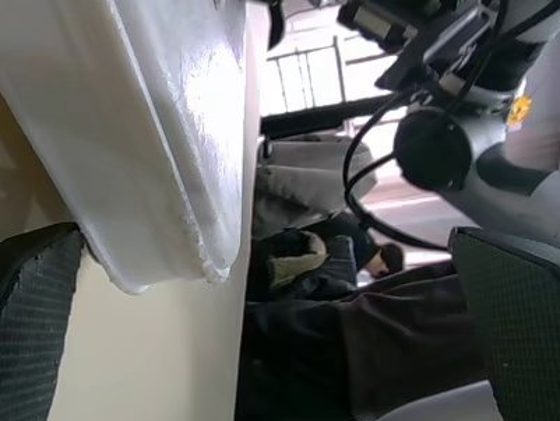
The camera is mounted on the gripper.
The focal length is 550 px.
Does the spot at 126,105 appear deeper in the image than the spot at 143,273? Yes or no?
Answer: No.
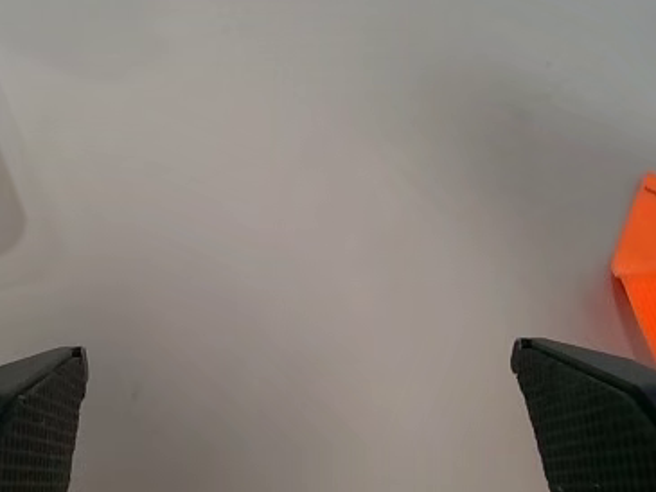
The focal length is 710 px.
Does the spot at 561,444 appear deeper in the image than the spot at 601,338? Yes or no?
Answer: No.
